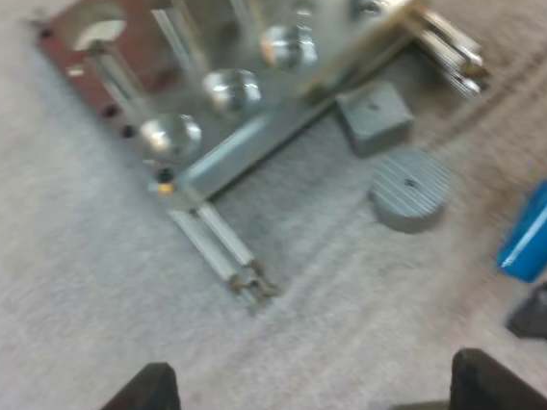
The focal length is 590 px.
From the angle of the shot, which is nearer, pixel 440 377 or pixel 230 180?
pixel 440 377

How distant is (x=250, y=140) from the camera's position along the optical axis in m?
0.397

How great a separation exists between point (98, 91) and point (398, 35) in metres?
0.216

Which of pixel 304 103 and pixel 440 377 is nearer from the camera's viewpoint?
pixel 440 377

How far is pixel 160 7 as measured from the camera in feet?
1.259

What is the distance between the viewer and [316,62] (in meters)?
0.398

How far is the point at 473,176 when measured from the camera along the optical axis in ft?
1.332

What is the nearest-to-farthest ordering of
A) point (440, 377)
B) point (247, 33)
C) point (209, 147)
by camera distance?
1. point (440, 377)
2. point (209, 147)
3. point (247, 33)

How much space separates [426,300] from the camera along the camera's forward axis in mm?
378

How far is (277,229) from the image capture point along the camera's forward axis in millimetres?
417

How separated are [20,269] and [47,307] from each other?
1.57 inches

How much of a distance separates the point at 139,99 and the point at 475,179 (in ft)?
0.784

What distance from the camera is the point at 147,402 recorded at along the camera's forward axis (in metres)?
0.088

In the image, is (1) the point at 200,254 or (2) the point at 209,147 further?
(1) the point at 200,254

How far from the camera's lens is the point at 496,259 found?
380mm

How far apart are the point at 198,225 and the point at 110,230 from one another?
0.257 ft

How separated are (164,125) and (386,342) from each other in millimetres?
205

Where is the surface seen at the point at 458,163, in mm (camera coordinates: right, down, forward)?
(131, -30, 412)

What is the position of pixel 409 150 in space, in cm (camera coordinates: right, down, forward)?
(9.1, -3.6, 39.1)

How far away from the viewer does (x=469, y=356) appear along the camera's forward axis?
9.5cm

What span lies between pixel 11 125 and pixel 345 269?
0.304 metres

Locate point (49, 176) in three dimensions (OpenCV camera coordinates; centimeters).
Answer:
(-17.5, -2.2, 47.0)

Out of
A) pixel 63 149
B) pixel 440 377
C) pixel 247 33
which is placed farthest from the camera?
pixel 63 149
